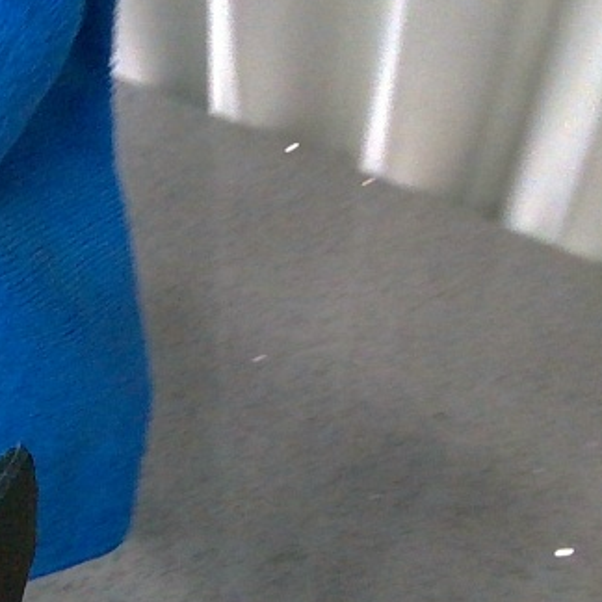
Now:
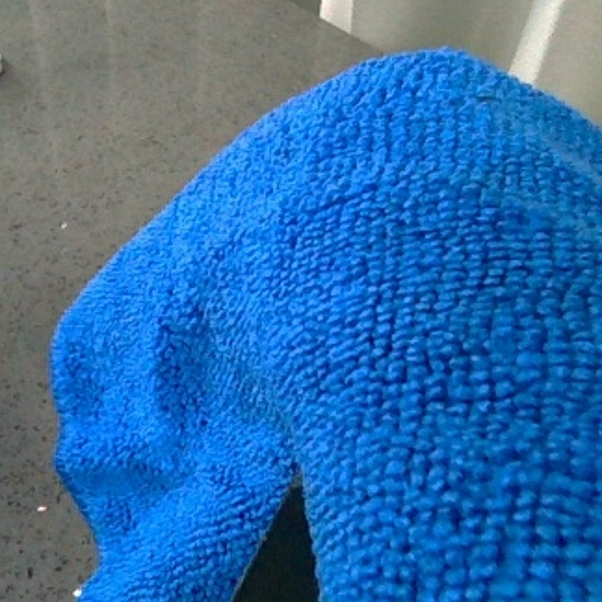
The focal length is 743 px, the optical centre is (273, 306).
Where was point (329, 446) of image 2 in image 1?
moved
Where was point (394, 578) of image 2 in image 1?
on the gripper
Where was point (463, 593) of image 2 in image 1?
on the gripper
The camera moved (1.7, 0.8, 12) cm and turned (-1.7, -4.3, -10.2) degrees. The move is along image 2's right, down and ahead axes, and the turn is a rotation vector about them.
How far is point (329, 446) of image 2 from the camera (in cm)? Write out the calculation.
In image 1: it moved, so can't triangulate
Estimated depth ~ 6.8 cm
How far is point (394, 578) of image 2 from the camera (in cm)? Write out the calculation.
In image 1: it moves with the camera, so can't triangulate
Estimated depth ~ 6.0 cm
